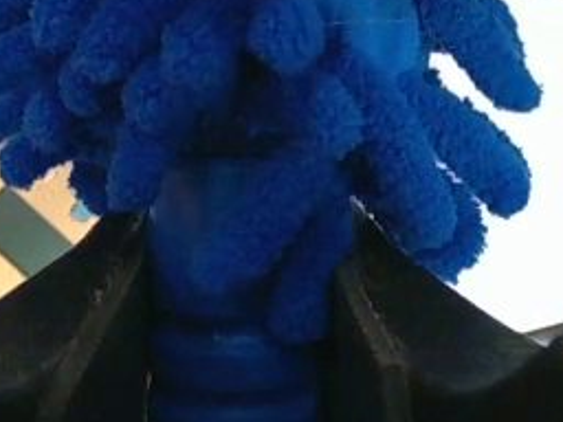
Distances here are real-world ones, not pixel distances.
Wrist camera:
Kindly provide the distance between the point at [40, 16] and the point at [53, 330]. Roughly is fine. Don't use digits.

Four centimetres.

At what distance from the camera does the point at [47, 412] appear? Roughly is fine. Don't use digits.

Six centimetres.

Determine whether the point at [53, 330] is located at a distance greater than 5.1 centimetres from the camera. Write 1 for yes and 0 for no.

1

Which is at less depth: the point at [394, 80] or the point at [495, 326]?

The point at [495, 326].

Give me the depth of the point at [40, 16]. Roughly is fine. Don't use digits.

Eleven centimetres.

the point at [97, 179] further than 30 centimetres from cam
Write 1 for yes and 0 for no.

0

